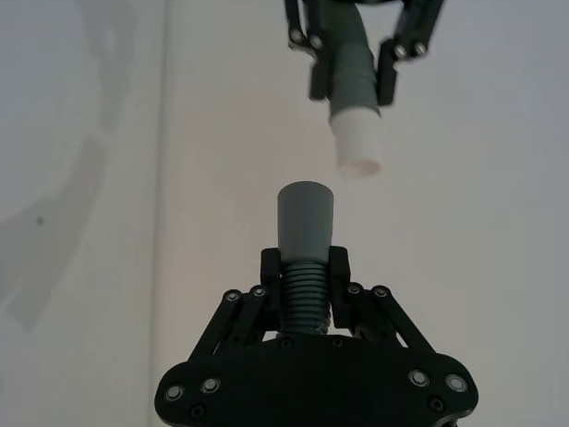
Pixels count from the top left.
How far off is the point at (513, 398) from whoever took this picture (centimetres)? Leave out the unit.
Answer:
38.3
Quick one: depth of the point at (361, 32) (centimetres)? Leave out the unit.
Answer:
17.0
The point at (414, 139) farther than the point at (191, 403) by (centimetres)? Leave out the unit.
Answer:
32.1
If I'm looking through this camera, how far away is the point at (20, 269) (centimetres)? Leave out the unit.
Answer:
24.3
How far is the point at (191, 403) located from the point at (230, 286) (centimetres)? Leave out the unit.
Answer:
32.9
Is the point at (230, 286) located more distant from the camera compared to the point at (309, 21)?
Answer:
Yes.
